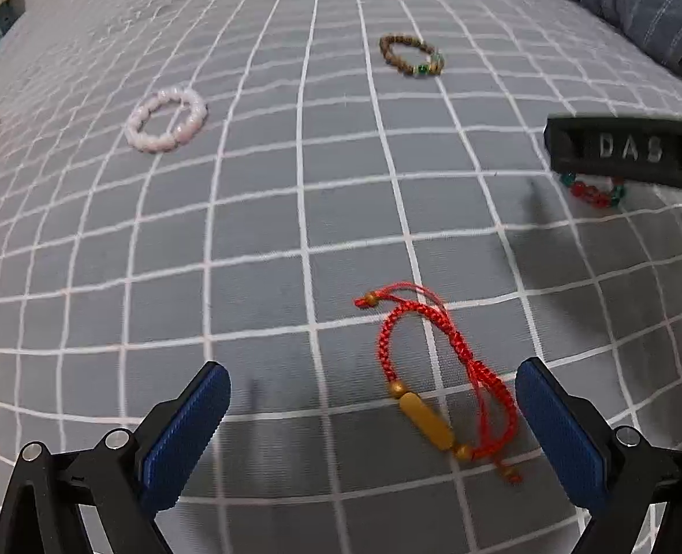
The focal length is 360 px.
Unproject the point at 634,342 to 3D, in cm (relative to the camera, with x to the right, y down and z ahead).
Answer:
(15.3, 3.6, 13.7)

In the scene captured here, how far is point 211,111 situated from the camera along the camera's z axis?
0.732 feet

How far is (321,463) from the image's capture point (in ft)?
0.424

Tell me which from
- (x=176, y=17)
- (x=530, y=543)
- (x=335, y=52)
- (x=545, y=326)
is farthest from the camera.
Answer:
(x=176, y=17)

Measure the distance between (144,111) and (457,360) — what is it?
0.278m

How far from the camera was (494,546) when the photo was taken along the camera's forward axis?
103mm

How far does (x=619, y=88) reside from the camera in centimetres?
21.5

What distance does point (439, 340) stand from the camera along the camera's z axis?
14.7 centimetres

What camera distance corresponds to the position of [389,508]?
11.9 cm

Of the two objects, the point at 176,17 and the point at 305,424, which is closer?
the point at 305,424

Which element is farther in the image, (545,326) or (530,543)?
(545,326)

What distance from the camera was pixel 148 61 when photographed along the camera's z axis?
0.287 m

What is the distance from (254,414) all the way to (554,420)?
4.45 inches

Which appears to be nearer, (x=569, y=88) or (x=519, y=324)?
(x=519, y=324)

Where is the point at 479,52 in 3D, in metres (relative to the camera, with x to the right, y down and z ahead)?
(0.116, -0.194, 0.244)

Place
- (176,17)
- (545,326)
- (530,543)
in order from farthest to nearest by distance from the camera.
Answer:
(176,17), (545,326), (530,543)

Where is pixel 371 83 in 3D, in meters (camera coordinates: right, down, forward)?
(0.019, -0.136, 0.224)

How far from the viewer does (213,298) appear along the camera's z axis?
0.160m

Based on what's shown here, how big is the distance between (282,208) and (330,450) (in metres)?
0.118

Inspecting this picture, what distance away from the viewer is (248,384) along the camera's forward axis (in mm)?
144

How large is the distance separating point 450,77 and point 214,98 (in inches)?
7.00

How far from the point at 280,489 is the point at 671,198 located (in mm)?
299

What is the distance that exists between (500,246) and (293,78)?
19.0cm
